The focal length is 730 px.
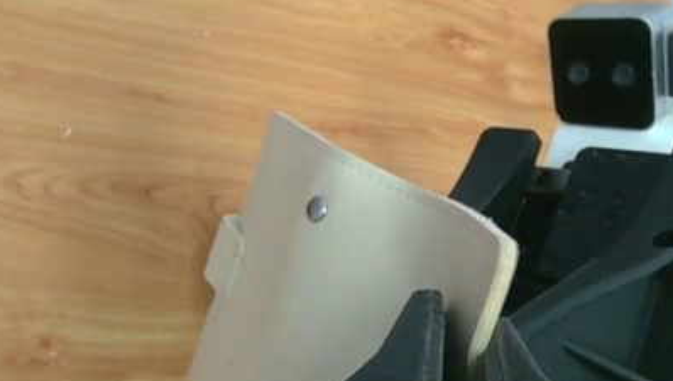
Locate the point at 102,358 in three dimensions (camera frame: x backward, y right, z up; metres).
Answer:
(-0.444, -0.131, -0.097)

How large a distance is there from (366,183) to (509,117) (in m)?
0.526

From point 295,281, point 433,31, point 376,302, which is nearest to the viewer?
point 376,302

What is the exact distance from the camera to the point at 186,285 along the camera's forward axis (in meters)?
0.480

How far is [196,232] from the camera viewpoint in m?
0.496

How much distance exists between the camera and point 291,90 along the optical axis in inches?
22.43

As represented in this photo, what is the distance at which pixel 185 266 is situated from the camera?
1.591 ft

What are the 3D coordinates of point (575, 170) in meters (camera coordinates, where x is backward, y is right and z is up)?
(-0.242, 0.082, 0.007)

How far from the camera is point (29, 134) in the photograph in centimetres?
47.3

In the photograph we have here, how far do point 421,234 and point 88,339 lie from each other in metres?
0.337

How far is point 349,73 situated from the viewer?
0.602 m

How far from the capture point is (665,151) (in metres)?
0.244

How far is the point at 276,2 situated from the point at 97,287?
261 millimetres

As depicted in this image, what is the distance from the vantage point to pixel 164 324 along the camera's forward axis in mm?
466

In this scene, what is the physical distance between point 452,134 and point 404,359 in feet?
1.740

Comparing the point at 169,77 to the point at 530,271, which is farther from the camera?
the point at 169,77

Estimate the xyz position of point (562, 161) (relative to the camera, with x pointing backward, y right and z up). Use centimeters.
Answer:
(-26.9, 8.6, 1.1)

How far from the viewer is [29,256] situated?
447 millimetres

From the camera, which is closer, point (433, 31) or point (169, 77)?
point (169, 77)

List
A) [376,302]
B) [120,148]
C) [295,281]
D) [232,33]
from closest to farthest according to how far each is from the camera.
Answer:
[376,302] < [295,281] < [120,148] < [232,33]

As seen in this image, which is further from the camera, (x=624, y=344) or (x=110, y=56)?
(x=110, y=56)

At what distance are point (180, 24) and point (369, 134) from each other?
157 millimetres

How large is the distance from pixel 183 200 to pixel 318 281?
332mm
